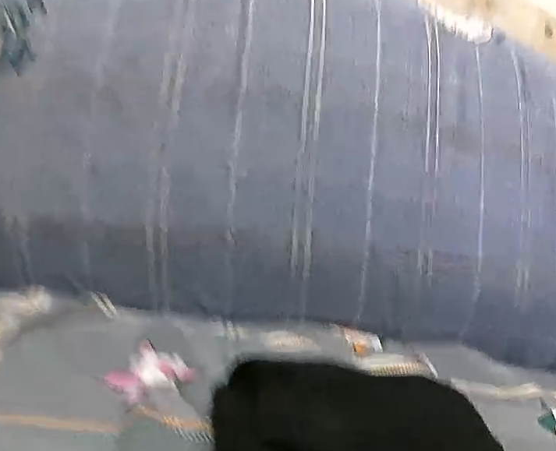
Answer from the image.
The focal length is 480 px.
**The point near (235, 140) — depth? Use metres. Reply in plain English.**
Relative to the camera, the point near (235, 140) sits at a depth of 0.514m.

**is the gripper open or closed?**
can't tell from this view

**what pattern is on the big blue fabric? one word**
stripes

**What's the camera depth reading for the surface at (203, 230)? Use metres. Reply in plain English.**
In camera coordinates, the surface at (203, 230) has a depth of 0.507m.

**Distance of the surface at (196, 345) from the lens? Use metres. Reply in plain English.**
In camera coordinates, the surface at (196, 345) has a depth of 0.435m.

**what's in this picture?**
a blurry view of a big blue-grey padded fabric surface above a greyish cloth with colorful decorations, with a dark black shape at the bottom edge.

